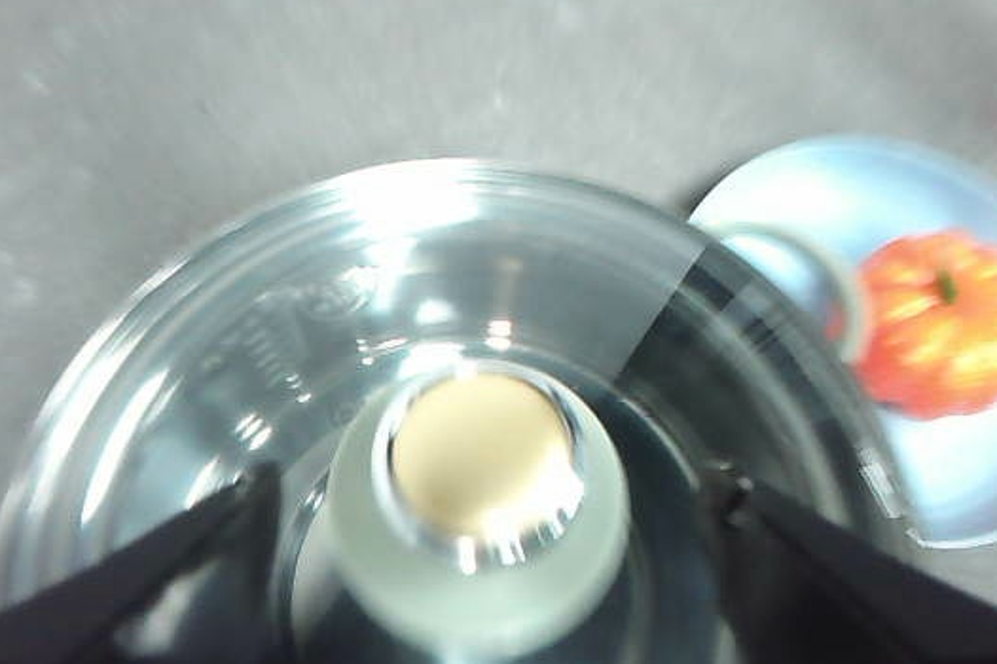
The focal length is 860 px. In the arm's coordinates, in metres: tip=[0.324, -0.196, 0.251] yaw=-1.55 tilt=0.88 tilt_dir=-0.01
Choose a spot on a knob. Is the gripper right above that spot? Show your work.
Knob: pixel (482, 484)
Going straight down, the gripper lands at: (485, 570)
Gap right in the image ≈ -0.001 m
Gap up in the image ≈ 0.016 m
Image right, in the arm's axes = (cos(yaw), sin(yaw)) = (cos(-1.55), sin(-1.55)) = (0.021, -1.000)
Image up, in the arm's axes = (-sin(yaw), cos(yaw)) = (1.000, 0.021)
Move = gap right * image right + gap up * image up = -0.001 * (0.021, -1.000) + 0.016 * (1.000, 0.021) = (0.016, 0.001) m
New position = tip + move = (0.324, -0.196) + (0.016, 0.001) = (0.340, -0.195) m
Distance to move = sqrt(0.016^2 + 0.001^2) = 0.016 m
Lined up (within 0.02 m)? 0.016 < 0.02, so yes
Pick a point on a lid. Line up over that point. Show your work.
Lid: pixel (215, 406)
Going straight down, the gripper lands at: (485, 570)
Gap right in the image ≈ -0.085 m
Gap up in the image ≈ 0.071 m
Image right, in the arm's axes = (cos(yaw), sin(yaw)) = (cos(-1.55), sin(-1.55)) = (0.021, -1.000)
Image up, in the arm's axes = (-sin(yaw), cos(yaw)) = (1.000, 0.021)
Move = gap right * image right + gap up * image up = -0.085 * (0.021, -1.000) + 0.071 * (1.000, 0.021) = (0.069, 0.086) m
New position = tip + move = (0.324, -0.196) + (0.069, 0.086) = (0.393, -0.110) m
Distance to move = sqrt(0.069^2 + 0.086^2) = 0.110 m
Lined up before the move (within 0.02 m)? 0.110 >= 0.02, so no
